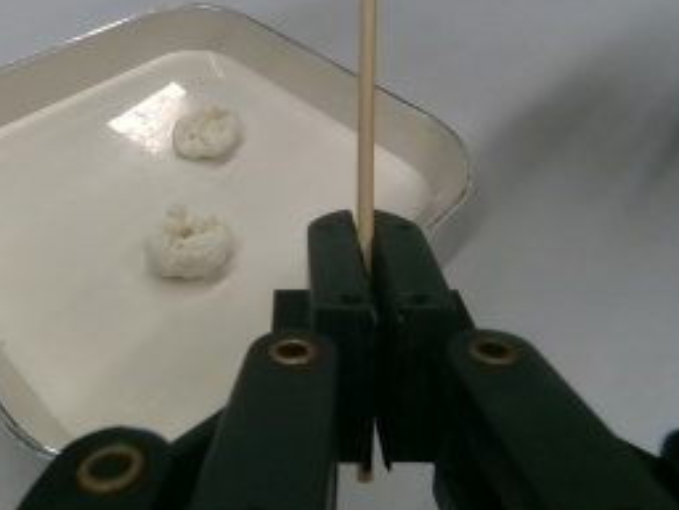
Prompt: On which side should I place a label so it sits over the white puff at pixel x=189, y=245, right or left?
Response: left

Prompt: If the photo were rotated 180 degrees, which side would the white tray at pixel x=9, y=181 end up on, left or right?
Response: right

